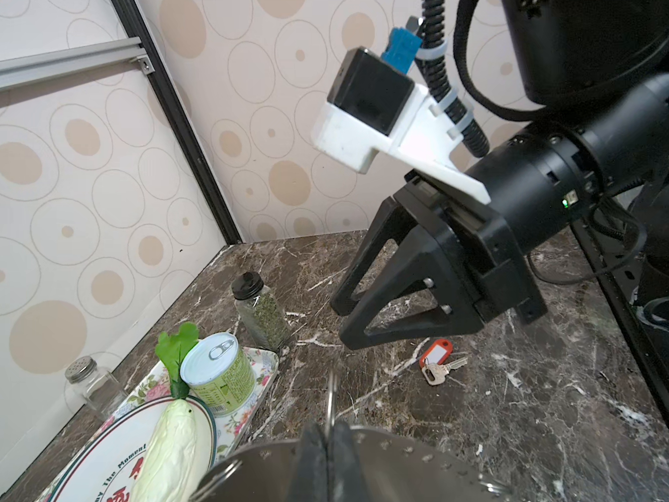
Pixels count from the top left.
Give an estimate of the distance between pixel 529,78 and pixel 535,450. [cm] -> Around 28.6 cm.
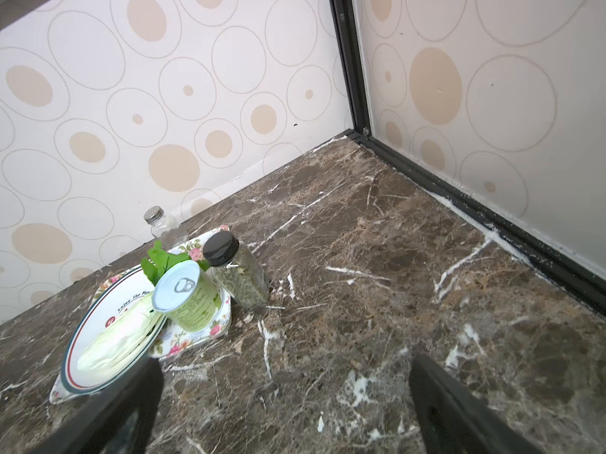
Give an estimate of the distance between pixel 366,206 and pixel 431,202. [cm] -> Around 8.8 cm.
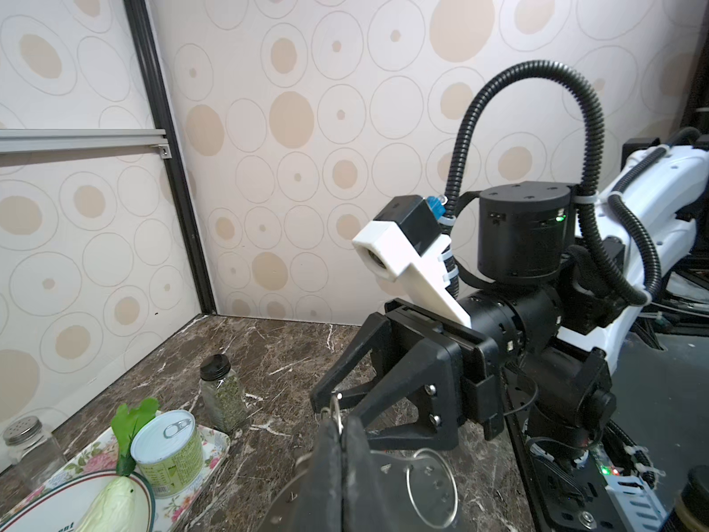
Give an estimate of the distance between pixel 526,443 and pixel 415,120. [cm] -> Around 53.1 cm.
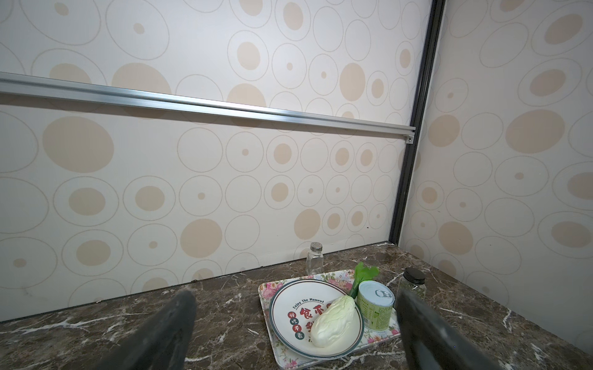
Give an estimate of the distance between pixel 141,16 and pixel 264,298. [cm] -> Around 62.0 cm.
